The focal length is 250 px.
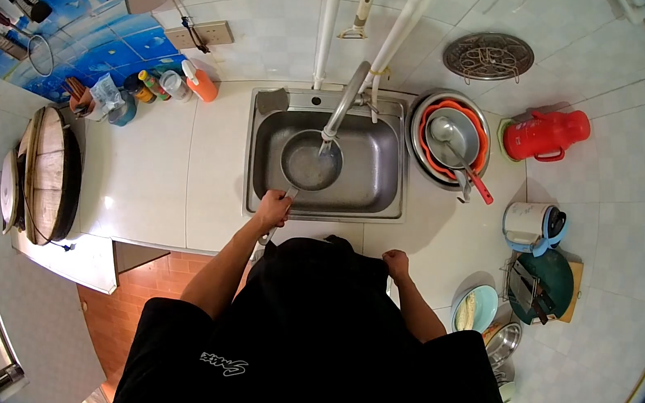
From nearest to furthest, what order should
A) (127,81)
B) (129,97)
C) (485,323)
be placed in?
(127,81), (129,97), (485,323)

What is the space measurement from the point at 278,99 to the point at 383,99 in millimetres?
365

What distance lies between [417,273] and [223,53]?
95.6 centimetres

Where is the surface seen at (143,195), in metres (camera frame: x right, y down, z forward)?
(-0.654, -0.017, 0.756)

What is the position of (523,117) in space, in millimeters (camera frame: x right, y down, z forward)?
(838, -340, 756)

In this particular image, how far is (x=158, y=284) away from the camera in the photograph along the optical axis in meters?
1.46

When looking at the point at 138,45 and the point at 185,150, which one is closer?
the point at 138,45

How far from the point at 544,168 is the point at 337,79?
93.8cm

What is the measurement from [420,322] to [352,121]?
2.202ft

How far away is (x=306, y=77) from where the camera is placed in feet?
2.52

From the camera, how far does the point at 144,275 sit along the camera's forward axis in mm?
1440

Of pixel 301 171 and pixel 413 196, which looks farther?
pixel 413 196

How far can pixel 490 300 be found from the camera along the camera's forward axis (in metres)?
0.81

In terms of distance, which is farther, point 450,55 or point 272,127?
point 272,127

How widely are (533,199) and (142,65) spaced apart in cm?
162.3

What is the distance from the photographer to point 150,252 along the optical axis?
1.05m

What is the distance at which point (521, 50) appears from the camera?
0.40 meters

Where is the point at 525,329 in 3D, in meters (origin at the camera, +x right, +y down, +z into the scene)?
(0.941, 0.601, 0.768)

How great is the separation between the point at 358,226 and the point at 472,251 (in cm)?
49.8

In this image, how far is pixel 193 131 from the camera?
765 millimetres

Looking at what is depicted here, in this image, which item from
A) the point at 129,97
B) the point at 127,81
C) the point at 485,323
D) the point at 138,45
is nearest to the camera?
the point at 138,45

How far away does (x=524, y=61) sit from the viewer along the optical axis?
43.1 cm

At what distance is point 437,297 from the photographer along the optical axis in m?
0.85
